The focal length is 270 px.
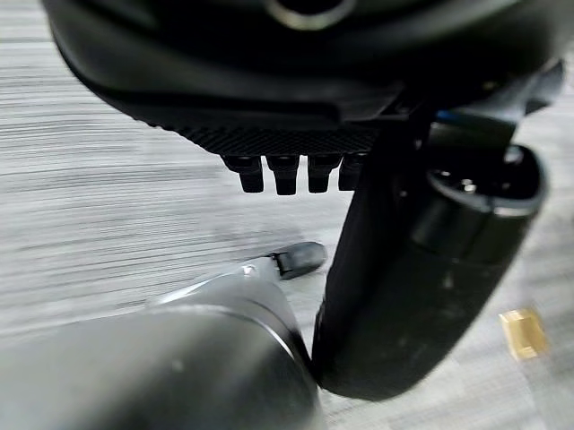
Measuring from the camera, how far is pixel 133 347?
0.233ft

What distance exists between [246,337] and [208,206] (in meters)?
0.559

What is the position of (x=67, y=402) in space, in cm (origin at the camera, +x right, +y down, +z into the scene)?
(-5.8, 4.3, 6.6)

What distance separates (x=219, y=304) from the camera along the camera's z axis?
0.095m

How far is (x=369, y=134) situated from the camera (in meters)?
0.068

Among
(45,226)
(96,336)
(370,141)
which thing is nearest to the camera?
(370,141)

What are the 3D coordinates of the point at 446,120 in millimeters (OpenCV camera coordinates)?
(26, -19, 49)

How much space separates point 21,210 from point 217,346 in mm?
727

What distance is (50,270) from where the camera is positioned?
54.0 centimetres

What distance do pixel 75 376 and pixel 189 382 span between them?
0.092 feet

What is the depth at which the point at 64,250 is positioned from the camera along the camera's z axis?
21.70 inches

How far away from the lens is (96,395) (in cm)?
6.7

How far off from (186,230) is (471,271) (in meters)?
0.616

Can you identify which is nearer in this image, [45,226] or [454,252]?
[454,252]

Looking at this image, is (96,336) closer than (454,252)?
No

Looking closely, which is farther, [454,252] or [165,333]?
[165,333]

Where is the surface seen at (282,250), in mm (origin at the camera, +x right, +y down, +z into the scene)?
(-43, 53, 597)

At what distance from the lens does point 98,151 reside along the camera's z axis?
1.966ft

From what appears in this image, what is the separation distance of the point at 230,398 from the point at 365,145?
0.083 m

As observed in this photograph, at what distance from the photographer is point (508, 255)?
45 mm

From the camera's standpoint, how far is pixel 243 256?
60.2 centimetres

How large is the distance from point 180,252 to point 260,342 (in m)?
0.544

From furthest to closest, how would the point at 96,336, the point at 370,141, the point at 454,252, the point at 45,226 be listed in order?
the point at 45,226 → the point at 96,336 → the point at 370,141 → the point at 454,252
